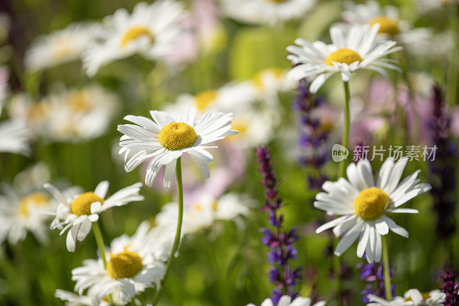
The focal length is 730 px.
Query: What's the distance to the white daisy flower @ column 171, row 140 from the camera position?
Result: 38.8cm or so.
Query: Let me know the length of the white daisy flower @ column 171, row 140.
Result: Maybe 6.3cm.
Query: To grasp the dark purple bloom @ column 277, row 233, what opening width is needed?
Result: The dark purple bloom @ column 277, row 233: about 1.9cm.
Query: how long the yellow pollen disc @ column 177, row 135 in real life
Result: Somewhere around 2.1cm.
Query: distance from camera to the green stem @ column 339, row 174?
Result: Estimated at 42.2cm.
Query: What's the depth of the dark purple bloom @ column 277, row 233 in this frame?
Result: Estimated at 42.0cm.
